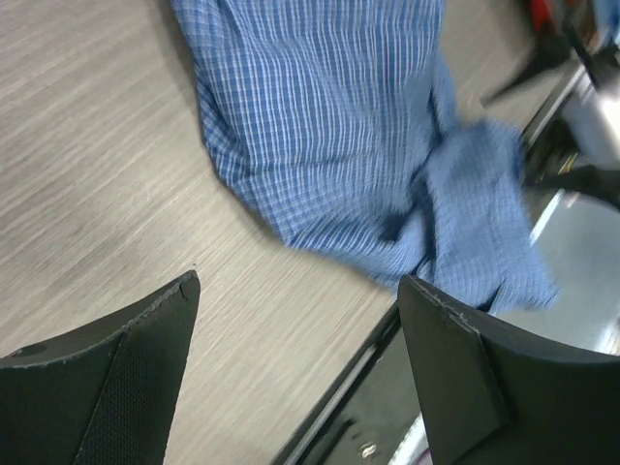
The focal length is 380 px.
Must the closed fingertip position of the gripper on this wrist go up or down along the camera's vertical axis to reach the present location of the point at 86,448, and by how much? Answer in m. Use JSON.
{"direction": "down", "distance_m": 0.023}

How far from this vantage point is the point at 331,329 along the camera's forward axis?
0.355 metres

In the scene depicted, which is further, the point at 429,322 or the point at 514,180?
the point at 514,180

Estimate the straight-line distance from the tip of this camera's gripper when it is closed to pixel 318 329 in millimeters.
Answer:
208

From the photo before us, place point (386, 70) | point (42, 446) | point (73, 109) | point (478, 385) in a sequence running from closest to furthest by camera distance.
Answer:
point (42, 446) → point (478, 385) → point (73, 109) → point (386, 70)

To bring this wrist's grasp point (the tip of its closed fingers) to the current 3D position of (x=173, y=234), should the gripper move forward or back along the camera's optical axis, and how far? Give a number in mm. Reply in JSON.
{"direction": "forward", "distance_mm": 119}

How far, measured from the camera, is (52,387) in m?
0.062

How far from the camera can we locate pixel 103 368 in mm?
77

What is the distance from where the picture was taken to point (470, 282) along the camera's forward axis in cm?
38.7

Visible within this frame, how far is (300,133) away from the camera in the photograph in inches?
11.19

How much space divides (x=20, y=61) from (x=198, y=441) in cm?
27.9

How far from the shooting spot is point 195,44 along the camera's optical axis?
24.8 cm

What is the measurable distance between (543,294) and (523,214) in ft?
0.308

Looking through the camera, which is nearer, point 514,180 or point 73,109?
point 73,109

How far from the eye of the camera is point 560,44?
0.810 ft

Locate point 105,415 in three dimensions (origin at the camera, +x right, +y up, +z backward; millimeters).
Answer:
(-43, -37, -78)

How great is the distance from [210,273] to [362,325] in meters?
0.167

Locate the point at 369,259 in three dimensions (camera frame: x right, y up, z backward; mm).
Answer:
(49, -21, -320)

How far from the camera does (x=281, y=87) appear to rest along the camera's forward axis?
270mm

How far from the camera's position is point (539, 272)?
421 millimetres

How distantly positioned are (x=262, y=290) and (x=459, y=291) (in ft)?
0.673

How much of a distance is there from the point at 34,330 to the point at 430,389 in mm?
231

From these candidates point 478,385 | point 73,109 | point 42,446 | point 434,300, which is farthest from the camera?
point 73,109

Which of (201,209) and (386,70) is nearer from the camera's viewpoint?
(201,209)

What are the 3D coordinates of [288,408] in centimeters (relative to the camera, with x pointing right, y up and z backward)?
(-2.0, -15.3, -33.3)

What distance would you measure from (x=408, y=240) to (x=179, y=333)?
26.2 cm

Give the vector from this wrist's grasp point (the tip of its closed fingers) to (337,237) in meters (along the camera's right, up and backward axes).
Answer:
(0.025, 0.016, -0.154)
